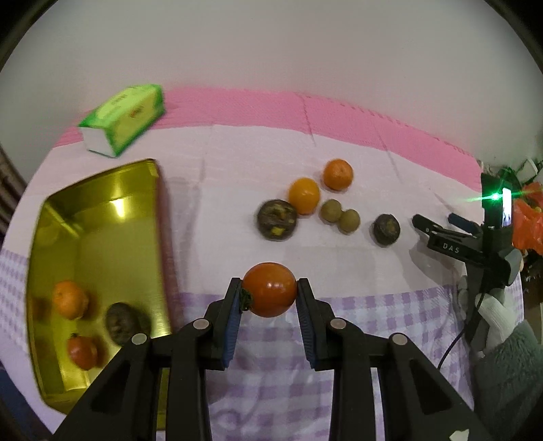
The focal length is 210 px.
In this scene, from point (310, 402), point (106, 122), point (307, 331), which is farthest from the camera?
point (106, 122)

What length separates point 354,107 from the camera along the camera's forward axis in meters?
0.39

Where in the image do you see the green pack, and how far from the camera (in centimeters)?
(125, 117), 22.6 centimeters

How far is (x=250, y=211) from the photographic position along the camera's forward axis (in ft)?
0.71

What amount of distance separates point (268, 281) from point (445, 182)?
433mm

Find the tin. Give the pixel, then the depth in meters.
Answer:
(101,216), 0.189 meters

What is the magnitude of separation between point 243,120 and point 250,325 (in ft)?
0.95

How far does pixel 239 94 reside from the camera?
14.20 inches

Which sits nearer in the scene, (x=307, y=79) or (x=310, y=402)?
(x=310, y=402)

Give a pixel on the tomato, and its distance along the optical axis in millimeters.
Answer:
(269,294), 102 millimeters

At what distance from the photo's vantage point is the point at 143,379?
43mm

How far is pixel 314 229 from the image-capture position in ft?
0.71

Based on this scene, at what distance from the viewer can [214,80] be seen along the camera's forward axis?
0.35 m

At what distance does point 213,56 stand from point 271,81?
0.13 metres

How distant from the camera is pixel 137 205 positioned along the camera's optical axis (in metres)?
0.20

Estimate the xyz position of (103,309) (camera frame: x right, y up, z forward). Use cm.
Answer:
(-16.2, -8.3, 14.0)

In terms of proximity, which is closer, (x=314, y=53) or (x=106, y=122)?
(x=106, y=122)

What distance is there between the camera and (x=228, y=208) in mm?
216

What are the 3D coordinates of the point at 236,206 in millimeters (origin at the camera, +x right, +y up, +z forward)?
(-37, 15, 219)

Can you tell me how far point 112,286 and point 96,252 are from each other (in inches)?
1.86
